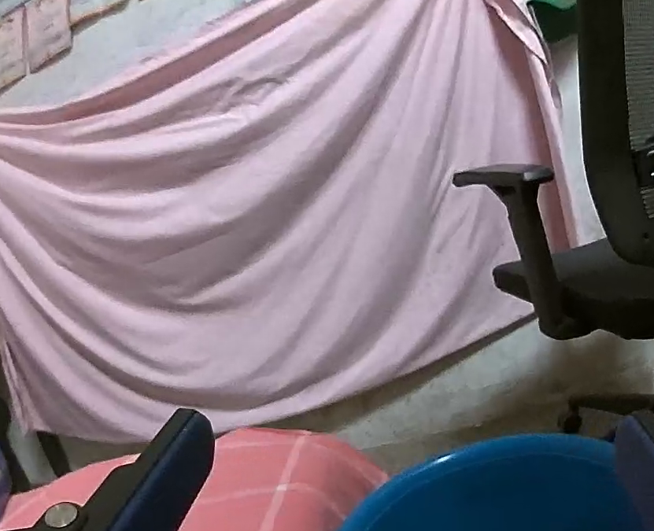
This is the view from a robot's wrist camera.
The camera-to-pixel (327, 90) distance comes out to 113.6 centimeters.
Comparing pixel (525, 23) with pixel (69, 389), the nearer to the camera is pixel (525, 23).
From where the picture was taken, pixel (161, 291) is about 124.5 centimeters away.
